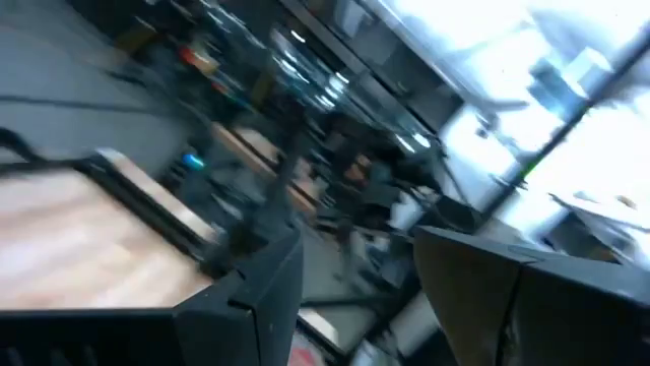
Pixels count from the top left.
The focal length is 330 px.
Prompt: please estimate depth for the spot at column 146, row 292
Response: approximately 1.8 feet

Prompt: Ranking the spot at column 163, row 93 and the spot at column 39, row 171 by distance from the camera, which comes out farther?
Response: the spot at column 163, row 93

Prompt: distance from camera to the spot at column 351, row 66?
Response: approximately 12.9 feet

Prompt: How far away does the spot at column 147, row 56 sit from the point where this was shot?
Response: approximately 11.9 feet

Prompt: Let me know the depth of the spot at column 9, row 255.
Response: approximately 1.4 feet

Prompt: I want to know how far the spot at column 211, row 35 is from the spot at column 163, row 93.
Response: approximately 2.8 feet

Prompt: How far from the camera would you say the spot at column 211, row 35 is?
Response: approximately 11.9 feet

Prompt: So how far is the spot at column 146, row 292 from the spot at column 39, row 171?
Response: approximately 1.0 feet

